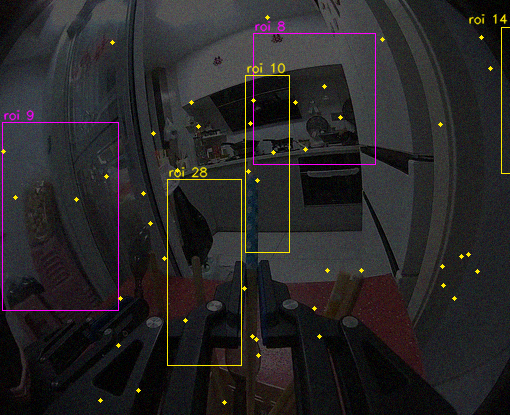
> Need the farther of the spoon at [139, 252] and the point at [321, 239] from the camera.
The point at [321, 239]
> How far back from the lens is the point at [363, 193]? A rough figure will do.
~1.1 metres
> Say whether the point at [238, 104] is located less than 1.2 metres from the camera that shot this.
Nope
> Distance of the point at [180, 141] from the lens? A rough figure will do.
~2.2 metres
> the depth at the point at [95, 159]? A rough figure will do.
~0.6 metres
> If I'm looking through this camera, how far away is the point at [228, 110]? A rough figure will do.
~2.1 metres
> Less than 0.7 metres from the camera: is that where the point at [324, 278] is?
Nope
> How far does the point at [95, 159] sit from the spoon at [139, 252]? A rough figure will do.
~0.7 metres
